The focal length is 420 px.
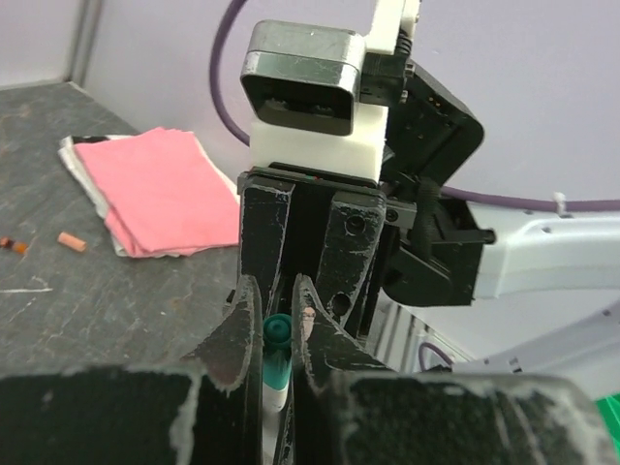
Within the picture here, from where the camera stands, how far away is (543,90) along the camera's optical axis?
1.821 ft

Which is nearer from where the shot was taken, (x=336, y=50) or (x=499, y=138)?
(x=336, y=50)

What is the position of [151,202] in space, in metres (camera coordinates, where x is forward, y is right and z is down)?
(0.562, -0.217, -0.040)

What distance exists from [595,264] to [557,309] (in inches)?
17.66

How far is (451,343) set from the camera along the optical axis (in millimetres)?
755

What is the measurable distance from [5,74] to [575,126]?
843mm

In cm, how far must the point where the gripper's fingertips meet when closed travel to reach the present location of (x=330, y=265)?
3.0

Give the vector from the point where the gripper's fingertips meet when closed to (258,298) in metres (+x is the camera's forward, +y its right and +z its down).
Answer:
(-0.032, -0.004, 0.000)

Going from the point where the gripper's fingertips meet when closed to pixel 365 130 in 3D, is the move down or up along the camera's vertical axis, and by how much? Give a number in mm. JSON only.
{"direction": "up", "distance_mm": 62}

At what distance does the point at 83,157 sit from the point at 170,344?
0.297m

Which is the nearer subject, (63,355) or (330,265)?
(330,265)

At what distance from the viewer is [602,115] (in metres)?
0.547

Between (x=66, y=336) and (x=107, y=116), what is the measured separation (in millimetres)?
445

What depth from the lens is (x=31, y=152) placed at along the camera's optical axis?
1.819 feet

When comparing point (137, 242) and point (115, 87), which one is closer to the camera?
point (137, 242)

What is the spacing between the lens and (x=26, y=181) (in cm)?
51.6

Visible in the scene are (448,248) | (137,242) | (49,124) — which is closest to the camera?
(448,248)

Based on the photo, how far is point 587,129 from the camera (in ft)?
1.830

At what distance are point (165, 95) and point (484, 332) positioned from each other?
27.40 inches

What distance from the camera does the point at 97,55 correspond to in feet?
2.427

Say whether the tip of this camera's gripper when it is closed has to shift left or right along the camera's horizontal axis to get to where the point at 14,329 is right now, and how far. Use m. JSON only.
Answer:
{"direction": "left", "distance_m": 0.273}

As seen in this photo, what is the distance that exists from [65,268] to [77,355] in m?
0.110

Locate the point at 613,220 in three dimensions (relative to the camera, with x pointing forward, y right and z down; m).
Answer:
(0.286, 0.200, -0.008)

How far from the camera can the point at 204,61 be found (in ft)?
2.244

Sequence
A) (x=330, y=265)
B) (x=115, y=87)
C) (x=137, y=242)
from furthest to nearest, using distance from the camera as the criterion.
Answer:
(x=115, y=87) > (x=137, y=242) > (x=330, y=265)

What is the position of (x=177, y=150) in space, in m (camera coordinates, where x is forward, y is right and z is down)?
(0.661, -0.213, -0.131)

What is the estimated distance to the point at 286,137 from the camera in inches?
7.15
